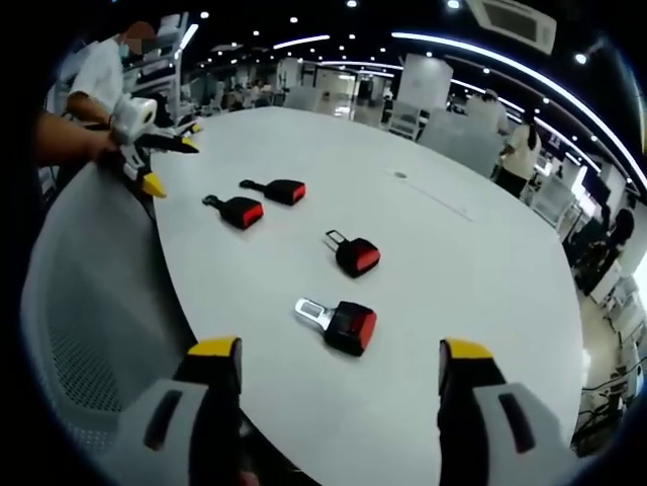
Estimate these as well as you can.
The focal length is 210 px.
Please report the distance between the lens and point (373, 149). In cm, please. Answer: approx. 74.2 cm
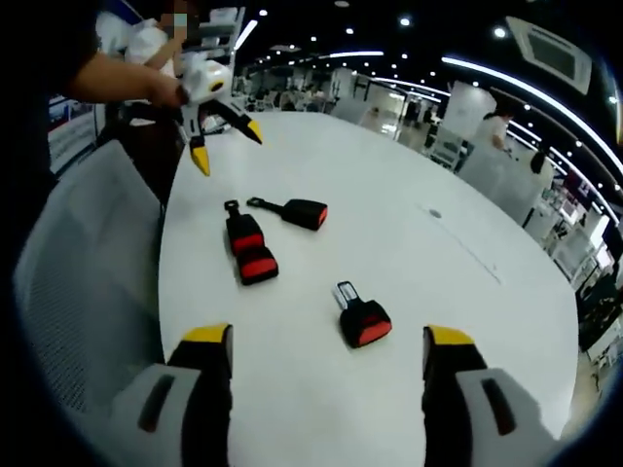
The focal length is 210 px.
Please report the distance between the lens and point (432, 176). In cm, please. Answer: approx. 72.8 cm
